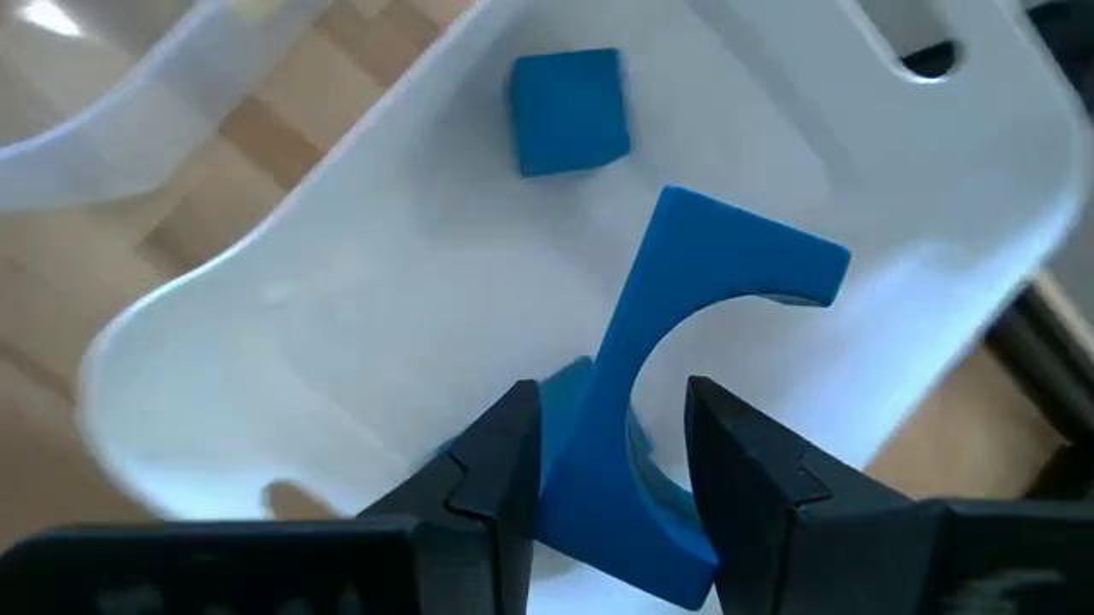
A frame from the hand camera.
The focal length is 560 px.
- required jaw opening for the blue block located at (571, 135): 1.3 inches.
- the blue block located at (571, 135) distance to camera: 6.2 inches.
